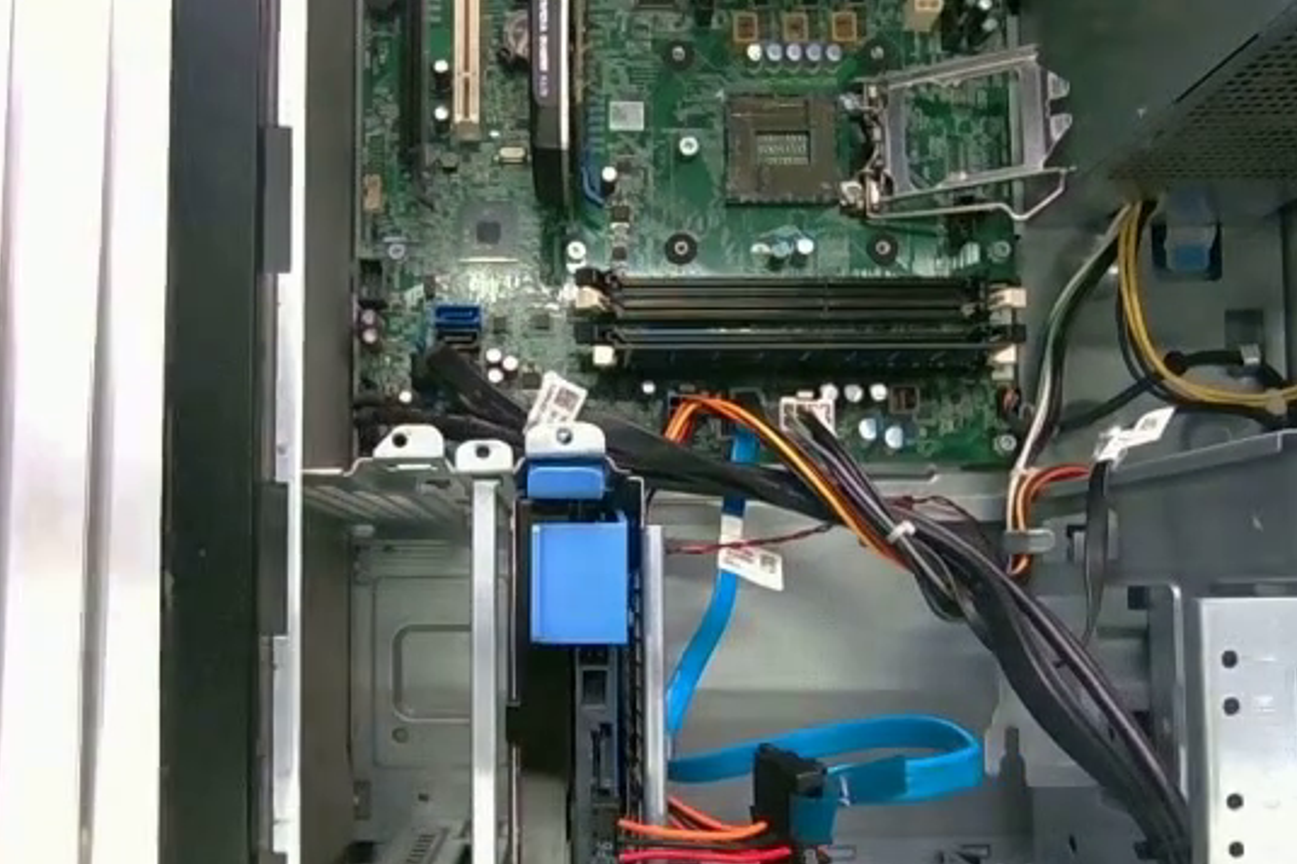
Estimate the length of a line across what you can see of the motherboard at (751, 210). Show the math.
Physical span ≈ 23.7 cm
Opposite edges: (361, 210), (1007, 210)
Apparent span = 1007 − 361 = 646 px
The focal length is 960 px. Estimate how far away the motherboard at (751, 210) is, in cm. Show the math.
Distance = focal length × physical span / apparent span = 960 × 23.7 / 646 = 35.2 cm
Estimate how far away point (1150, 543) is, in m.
0.275
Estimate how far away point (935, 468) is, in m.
0.355
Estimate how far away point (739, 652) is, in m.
0.365
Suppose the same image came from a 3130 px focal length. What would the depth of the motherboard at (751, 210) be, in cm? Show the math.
Distance = focal length × physical span / apparent span = 3130 × 23.7 / 646 = 114.8 cm
